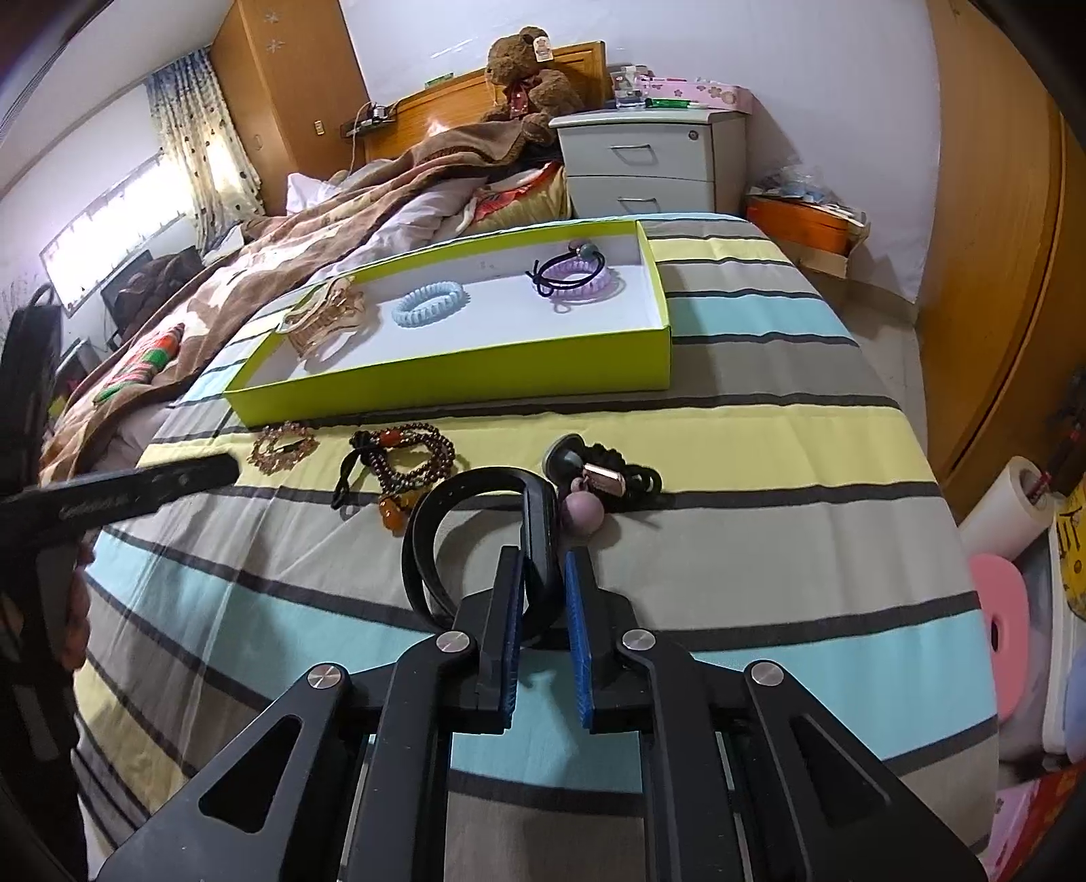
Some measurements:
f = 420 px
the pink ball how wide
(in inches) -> 0.6 inches
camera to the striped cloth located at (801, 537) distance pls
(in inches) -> 4.9 inches
